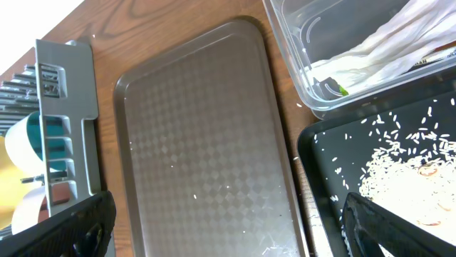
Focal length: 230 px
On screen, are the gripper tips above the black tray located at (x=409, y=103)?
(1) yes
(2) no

(2) no

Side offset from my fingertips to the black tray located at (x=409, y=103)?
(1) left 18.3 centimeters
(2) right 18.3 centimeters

(2) right 18.3 centimeters

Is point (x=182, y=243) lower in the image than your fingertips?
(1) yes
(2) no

(1) yes

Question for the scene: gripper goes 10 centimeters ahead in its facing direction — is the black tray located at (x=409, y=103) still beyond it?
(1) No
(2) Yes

(2) Yes

